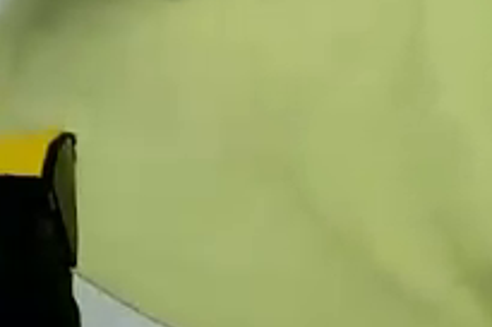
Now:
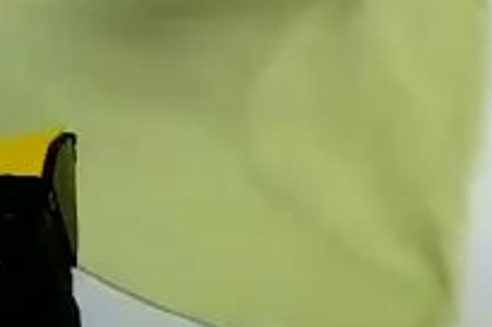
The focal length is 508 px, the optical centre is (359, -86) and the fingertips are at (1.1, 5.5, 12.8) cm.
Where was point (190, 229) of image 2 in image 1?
[234, 264]
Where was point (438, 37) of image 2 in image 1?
out of view
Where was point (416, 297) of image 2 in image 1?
out of view
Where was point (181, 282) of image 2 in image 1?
[220, 317]
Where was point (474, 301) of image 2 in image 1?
out of view
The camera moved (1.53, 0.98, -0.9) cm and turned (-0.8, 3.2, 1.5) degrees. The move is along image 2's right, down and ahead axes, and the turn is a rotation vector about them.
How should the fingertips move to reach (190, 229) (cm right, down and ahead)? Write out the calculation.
Same point in image 1: (234, 264)
Lens distortion: too large to triangulate
Depth: about 16.9 cm
Right of the camera: about -6.8 cm
Down from the camera: about 12.8 cm
From the fingertips = (right, down, depth) - fingertips = (-6.8, 12.8, 16.9) - (1.1, 5.5, 12.8) = (-7.9, 7.3, 4.1) cm
If I closed now, would that point be between the fingertips? no
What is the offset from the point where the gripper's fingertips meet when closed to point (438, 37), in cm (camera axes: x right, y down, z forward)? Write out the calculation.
Same point in image 1: out of view, so can't triangulate
Depth: about 22.3 cm
Right of the camera: about 3.6 cm
Down from the camera: about 5.6 cm
From the fingertips = (right, down, depth) - fingertips = (3.6, 5.6, 22.3) - (1.1, 5.5, 12.8) = (2.5, 0.1, 9.5) cm
If I closed now, would that point be between the fingertips? no
